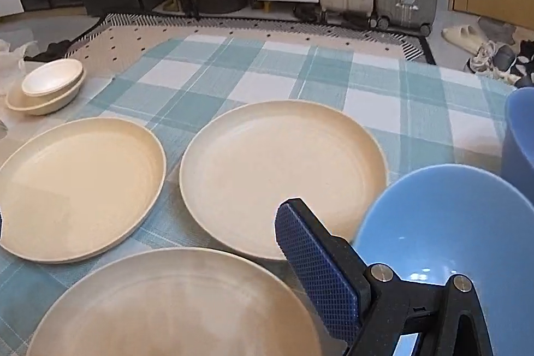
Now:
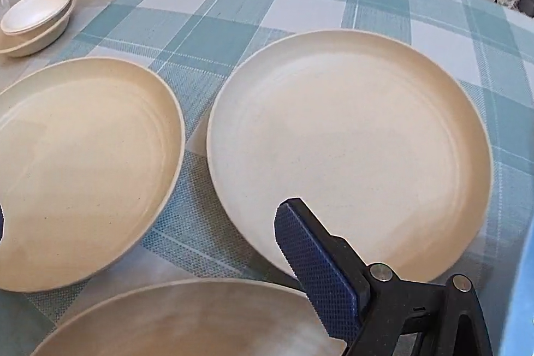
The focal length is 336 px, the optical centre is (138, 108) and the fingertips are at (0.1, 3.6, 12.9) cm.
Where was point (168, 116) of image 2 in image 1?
[156, 158]
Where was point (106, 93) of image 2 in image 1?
[112, 144]
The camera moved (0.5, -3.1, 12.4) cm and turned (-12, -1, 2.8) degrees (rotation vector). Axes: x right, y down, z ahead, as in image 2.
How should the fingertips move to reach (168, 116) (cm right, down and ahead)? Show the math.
Match in image 1: (156, 158)
Lens distortion: small
Corrected for the turn = (156, 158) rotated by (12, 1, -2.8) degrees = (162, 86)
Disparity in y = 86 - 116 = -30 px
Pixels from centre = 86 - 108 = -22 px
Depth = (focal length × move down - pixels from centre × move ahead) / disparity = (336 × (-3.1) - (-22) × 12.4) / (-30) = (-1041.6 - (-272.8)) / (-30) = -768.8 / (-30) = 25.6 cm
Right of the camera = (x - centre x) × depth / focal length = (168 - 138) × 25.6 / 336 = 2.3 cm
Down from the camera = (y - centre y) × depth / focal length = (116 - 108) × 25.6 / 336 = 0.6 cm
Offset = (right, down, depth) - fingertips = (2.3, 0.6, 25.6) - (0.1, 3.6, 12.9) = (2.2, -3.0, 12.7) cm
Between the fingers? no
